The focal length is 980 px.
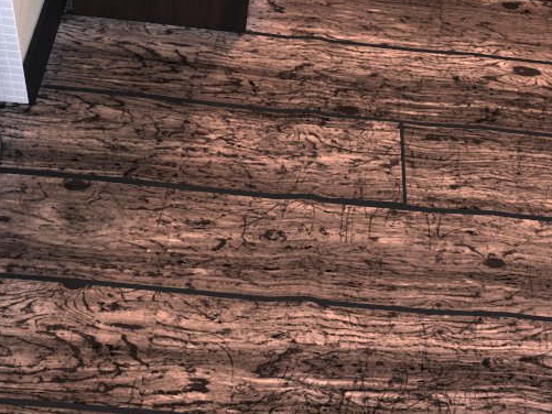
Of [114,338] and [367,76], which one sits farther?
[367,76]

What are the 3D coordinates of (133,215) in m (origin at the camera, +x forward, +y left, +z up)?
(1.54, 0.22, -0.01)

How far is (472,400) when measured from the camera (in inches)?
54.9

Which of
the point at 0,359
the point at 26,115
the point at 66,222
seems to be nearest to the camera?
the point at 0,359

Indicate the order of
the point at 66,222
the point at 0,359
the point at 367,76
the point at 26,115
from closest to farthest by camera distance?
1. the point at 0,359
2. the point at 66,222
3. the point at 26,115
4. the point at 367,76

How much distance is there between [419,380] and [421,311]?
0.39ft

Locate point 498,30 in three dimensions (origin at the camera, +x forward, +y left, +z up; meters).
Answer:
(1.93, -0.45, 0.35)

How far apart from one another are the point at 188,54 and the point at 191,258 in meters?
0.46

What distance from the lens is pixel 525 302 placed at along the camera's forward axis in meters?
1.51

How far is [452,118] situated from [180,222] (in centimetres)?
55

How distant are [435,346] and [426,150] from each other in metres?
0.39

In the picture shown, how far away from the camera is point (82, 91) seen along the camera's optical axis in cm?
170

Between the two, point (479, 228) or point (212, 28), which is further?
point (212, 28)

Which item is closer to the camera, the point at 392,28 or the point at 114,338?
the point at 114,338

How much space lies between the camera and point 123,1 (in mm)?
1803

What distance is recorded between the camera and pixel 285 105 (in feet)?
5.68

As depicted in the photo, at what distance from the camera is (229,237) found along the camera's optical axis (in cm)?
153

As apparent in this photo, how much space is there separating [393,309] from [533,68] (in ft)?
2.15

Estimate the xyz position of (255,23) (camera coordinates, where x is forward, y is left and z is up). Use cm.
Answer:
(187, 4, 35)

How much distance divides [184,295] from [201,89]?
1.44 feet

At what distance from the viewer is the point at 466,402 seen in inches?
54.8

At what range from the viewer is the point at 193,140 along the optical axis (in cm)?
166

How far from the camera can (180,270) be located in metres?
1.49
